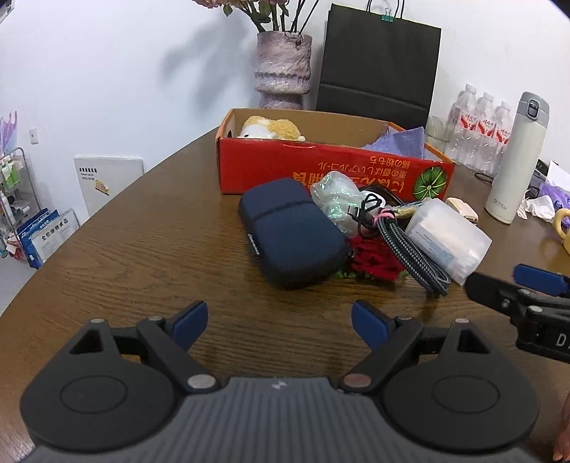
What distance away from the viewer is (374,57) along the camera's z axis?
0.444 m

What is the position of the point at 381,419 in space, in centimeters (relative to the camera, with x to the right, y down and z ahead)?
(2.2, 3.9, 4.4)

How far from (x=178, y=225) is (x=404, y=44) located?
55.8 centimetres

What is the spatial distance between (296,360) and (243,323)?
0.149 feet

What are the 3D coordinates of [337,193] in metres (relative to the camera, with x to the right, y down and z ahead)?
(0.050, -0.040, 0.233)

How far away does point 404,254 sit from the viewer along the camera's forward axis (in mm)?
181

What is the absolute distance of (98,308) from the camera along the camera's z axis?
0.548 feet

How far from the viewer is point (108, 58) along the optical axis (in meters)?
0.607

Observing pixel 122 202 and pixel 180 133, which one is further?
pixel 180 133

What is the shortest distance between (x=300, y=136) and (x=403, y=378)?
1.620ft

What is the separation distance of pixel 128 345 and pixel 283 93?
0.561 m

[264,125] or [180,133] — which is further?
[180,133]

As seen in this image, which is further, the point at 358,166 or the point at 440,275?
the point at 358,166

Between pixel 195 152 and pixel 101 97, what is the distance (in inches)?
25.96

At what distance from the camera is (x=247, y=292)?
199 millimetres

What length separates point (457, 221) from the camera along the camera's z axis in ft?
0.768

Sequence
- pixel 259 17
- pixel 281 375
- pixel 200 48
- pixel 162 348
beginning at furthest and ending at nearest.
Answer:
pixel 200 48 > pixel 259 17 > pixel 281 375 > pixel 162 348

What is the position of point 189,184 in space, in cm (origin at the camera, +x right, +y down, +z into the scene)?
(-12.2, -7.3, 33.8)

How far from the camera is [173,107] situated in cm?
69.5

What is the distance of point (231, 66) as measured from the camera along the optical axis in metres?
0.603

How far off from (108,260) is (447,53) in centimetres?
80.3

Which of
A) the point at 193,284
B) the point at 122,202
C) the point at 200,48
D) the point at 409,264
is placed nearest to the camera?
the point at 409,264

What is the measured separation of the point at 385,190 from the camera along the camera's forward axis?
318 mm
